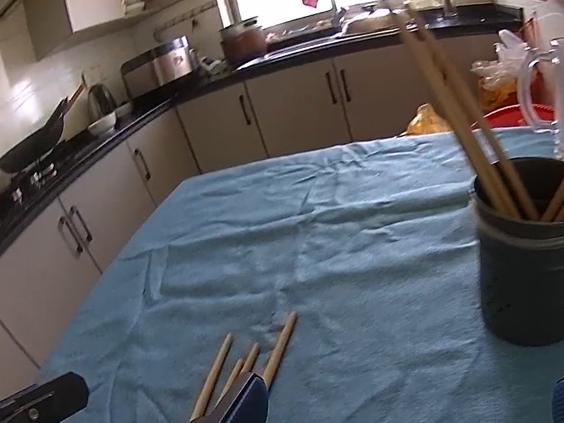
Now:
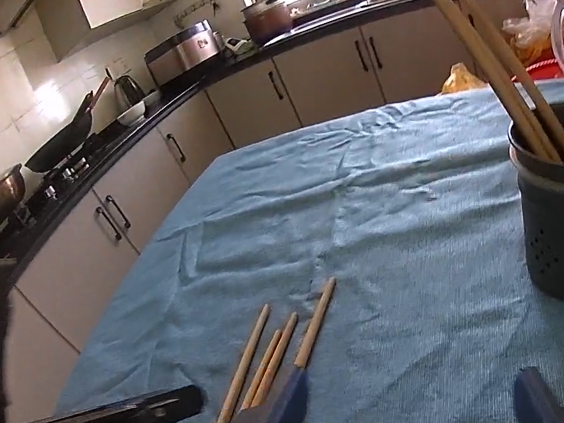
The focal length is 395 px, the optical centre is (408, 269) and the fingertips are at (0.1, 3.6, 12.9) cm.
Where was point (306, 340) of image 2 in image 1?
[268, 370]
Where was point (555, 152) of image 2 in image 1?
[513, 204]
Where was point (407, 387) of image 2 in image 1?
[363, 420]
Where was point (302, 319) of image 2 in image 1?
[264, 350]
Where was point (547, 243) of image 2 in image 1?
[499, 291]
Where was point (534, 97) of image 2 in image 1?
[496, 151]
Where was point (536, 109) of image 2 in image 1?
[497, 163]
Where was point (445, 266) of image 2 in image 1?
[402, 307]
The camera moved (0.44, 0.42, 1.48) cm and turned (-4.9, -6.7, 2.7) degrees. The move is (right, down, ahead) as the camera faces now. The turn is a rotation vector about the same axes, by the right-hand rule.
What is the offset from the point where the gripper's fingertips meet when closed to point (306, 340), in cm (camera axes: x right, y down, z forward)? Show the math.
In image 1: (268, 370)
Lens distortion: too large to triangulate
Estimated depth ≈ 25.8 cm
Right of the camera ≈ -6.9 cm
Down from the camera ≈ 4.8 cm
Offset = (right, down, depth) − fingertips = (-6.9, 4.8, 25.8) − (0.1, 3.6, 12.9) = (-7.0, 1.2, 12.9) cm
Would closing now pinch that exact spot? no
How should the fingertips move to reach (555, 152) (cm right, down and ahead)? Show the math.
In image 1: (513, 204)
Lens distortion: too large to triangulate
Estimated depth ≈ 20.4 cm
Right of the camera ≈ 8.3 cm
Down from the camera ≈ -6.6 cm
Offset = (right, down, depth) − fingertips = (8.3, -6.6, 20.4) − (0.1, 3.6, 12.9) = (8.2, -10.2, 7.5) cm
Would closing now pinch that exact spot? no
